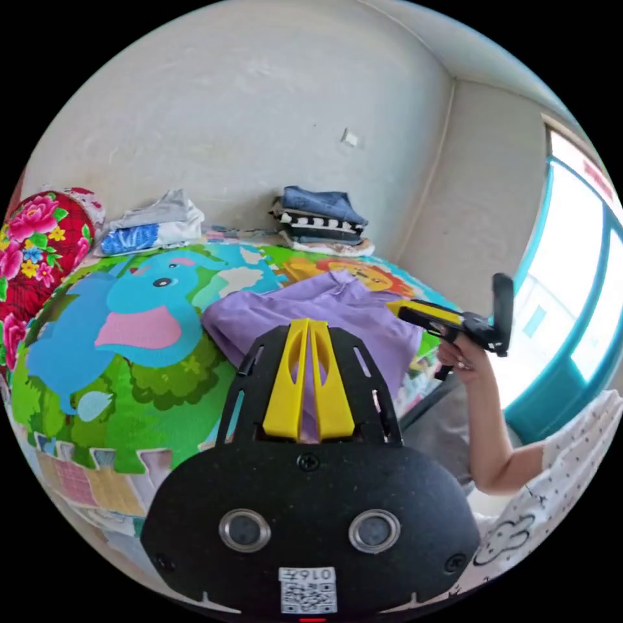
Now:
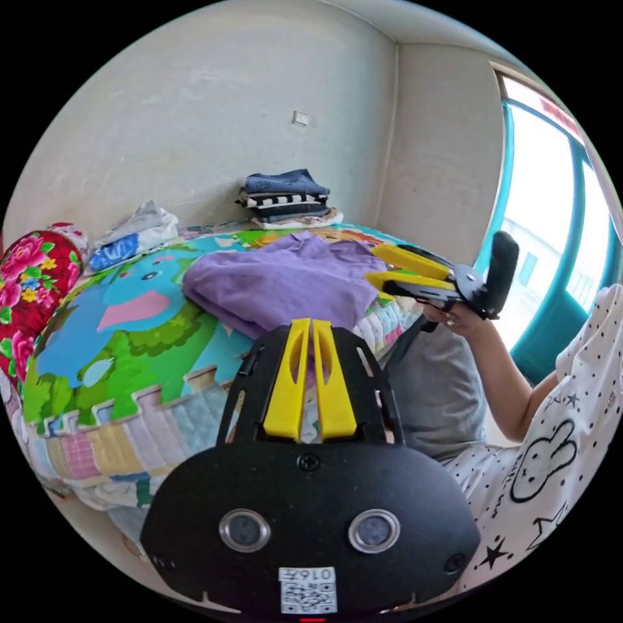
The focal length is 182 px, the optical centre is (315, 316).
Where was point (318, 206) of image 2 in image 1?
[352, 235]
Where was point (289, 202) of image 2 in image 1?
[325, 225]
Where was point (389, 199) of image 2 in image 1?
[417, 236]
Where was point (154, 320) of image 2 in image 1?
[161, 355]
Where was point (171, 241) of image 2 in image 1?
[193, 241]
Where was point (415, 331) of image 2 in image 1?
[434, 397]
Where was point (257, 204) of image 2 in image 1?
[291, 220]
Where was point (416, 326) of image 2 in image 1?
[435, 392]
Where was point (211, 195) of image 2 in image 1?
[245, 197]
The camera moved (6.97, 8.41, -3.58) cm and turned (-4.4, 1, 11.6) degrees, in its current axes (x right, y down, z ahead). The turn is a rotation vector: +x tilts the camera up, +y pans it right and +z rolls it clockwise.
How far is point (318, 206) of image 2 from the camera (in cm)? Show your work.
Same point in image 1: (352, 235)
Lens distortion: too large to triangulate
Depth by eye ≈ 91.0 cm
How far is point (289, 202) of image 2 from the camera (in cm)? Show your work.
Same point in image 1: (325, 225)
Lens distortion: too large to triangulate
Depth by eye ≈ 82.1 cm
